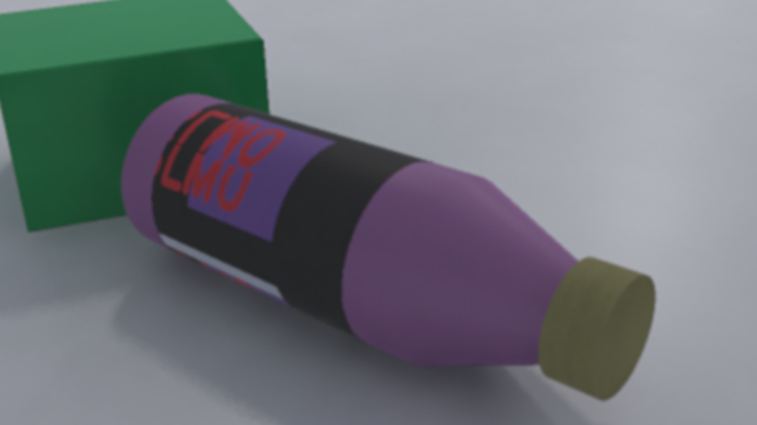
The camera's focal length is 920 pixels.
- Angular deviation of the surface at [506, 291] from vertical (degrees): 34 degrees
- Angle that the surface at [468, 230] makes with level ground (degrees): 32 degrees
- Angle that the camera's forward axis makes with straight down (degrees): 63 degrees
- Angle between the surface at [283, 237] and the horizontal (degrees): 70 degrees
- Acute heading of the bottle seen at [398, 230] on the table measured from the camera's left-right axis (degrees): 39 degrees
